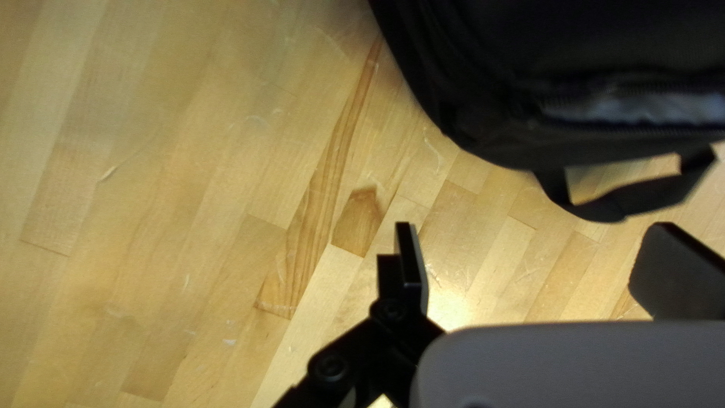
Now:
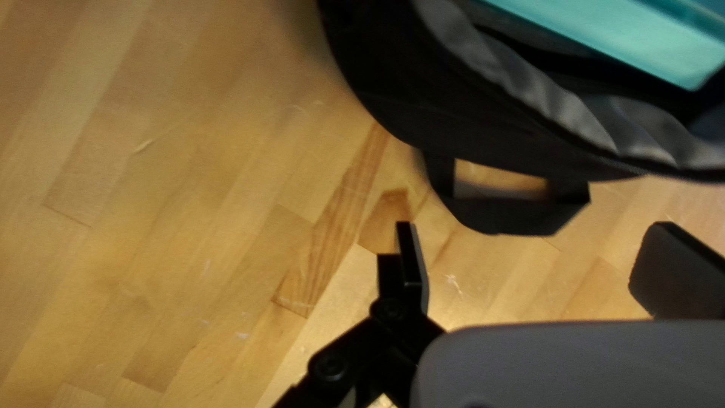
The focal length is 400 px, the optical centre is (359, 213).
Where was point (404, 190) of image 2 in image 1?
[373, 188]
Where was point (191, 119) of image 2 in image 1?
[152, 141]
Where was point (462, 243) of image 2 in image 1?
[436, 232]
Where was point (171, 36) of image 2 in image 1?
[120, 60]
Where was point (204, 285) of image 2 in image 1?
[186, 298]
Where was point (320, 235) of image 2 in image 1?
[294, 240]
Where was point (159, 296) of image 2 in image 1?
[145, 313]
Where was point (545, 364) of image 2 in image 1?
on the gripper
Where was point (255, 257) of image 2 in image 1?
[233, 267]
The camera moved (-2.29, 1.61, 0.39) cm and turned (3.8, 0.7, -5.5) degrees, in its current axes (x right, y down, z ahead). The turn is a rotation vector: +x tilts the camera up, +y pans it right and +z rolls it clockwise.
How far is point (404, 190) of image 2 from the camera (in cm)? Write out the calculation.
In image 1: (373, 188)
Lens distortion: small
Without the rotation = (373, 188) rotated by (-3.8, -0.7, 5.5) degrees = (369, 216)
Shift in x = 369 - 404 = -35 px
Pixels from centre = 369 - 359 = 10 px
Depth = (focal length × move right - pixels from centre × move ahead) / shift = (400 × (-2.29) - 10 × 0.39) / (-35) = (-916 - 3.9) / (-35) = -919.9 / (-35) = 26.3 cm
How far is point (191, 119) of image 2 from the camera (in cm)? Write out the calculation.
In image 1: (152, 141)
Lens distortion: small
Without the rotation = (152, 141) rotated by (-3.8, -0.7, 5.5) degrees = (155, 148)
Shift in x = 155 - 191 = -36 px
Pixels from centre = 155 - 359 = -204 px
Depth = (focal length × move right - pixels from centre × move ahead) / shift = (400 × (-2.29) - (-204) × 0.39) / (-36) = (-916 - (-79.56)) / (-36) = -836.44 / (-36) = 23.2 cm
